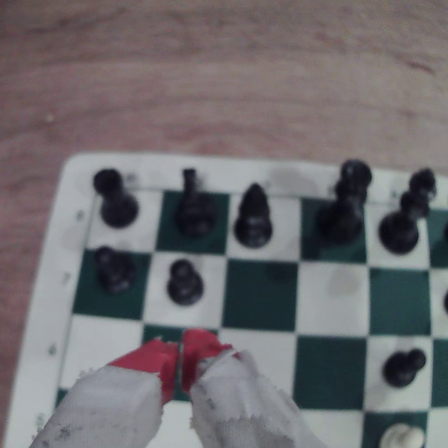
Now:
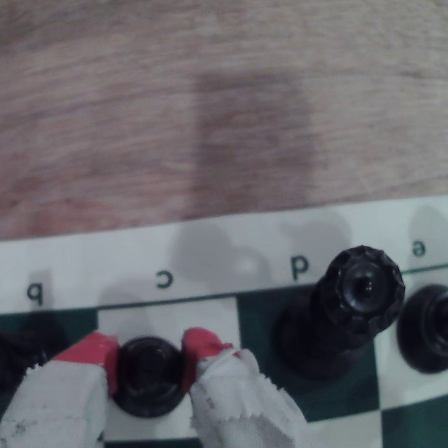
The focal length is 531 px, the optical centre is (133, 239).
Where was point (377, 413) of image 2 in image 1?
[366, 267]
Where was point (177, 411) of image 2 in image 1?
[266, 246]
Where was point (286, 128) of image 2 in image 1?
[333, 128]
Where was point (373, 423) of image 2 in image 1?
[364, 271]
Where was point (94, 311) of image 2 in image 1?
[228, 195]
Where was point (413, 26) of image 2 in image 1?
[414, 88]
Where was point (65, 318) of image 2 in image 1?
[214, 196]
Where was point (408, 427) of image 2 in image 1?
[383, 279]
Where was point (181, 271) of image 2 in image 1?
[274, 182]
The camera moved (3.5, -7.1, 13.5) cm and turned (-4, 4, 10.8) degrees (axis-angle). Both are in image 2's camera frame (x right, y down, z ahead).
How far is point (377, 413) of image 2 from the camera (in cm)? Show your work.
Match in image 1: (366, 267)
Lens distortion: too large to triangulate
Estimated depth: about 11.9 cm
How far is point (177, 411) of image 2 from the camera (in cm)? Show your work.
Match in image 1: (266, 246)
Lens distortion: too large to triangulate
Estimated depth: about 13.0 cm
